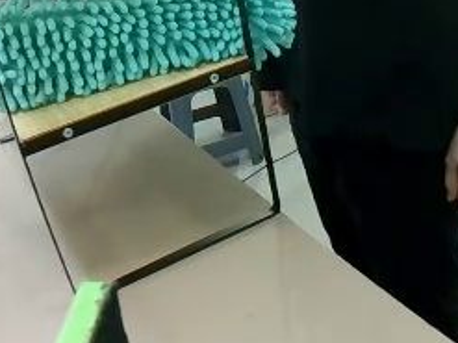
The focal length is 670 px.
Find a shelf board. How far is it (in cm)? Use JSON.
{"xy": [43, 127], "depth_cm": 49.5}
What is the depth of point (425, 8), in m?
0.661
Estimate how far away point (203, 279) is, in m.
0.556
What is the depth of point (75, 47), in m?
0.536
